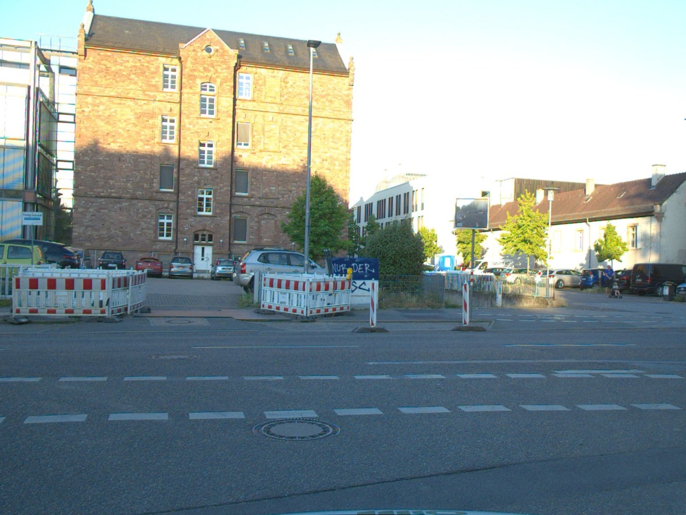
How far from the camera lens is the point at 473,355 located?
1127 cm

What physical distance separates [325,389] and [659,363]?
562 centimetres

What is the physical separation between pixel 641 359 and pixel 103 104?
52.7 meters

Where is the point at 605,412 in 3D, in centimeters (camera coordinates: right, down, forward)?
(271, 152, 703)

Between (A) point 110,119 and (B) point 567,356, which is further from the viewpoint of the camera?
(A) point 110,119

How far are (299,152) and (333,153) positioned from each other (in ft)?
9.74

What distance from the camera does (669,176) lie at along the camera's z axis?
54.0m

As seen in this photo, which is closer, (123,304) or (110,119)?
(123,304)

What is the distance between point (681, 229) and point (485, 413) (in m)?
50.3

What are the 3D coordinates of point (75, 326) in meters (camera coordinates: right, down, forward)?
(-6.09, 1.50, 16.10)

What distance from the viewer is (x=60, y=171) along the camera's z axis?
2345 inches

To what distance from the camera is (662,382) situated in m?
8.85

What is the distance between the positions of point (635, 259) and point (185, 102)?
3785cm

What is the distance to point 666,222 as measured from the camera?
50.5 metres

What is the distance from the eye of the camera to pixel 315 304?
1913 cm

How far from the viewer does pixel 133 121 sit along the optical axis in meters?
56.6

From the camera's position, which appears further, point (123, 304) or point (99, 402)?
point (123, 304)

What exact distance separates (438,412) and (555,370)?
11.2 ft

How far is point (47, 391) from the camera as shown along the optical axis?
292 inches

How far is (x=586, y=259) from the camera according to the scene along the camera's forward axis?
5941 centimetres

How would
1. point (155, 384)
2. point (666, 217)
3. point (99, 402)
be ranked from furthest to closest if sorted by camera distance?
point (666, 217) → point (155, 384) → point (99, 402)

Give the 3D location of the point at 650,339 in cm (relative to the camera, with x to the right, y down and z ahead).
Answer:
(679, 172, 1501)

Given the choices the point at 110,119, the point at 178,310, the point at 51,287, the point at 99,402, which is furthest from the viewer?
the point at 110,119
